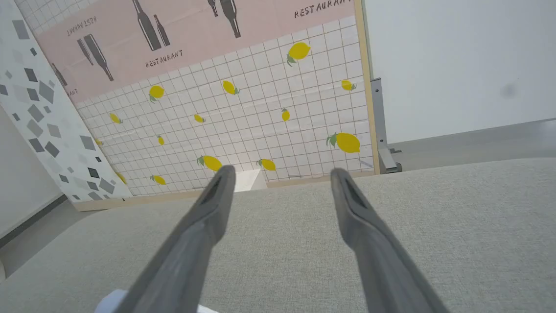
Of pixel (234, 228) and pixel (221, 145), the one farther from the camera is pixel (221, 145).
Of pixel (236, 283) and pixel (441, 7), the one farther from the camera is pixel (441, 7).
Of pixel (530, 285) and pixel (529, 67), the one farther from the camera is pixel (529, 67).
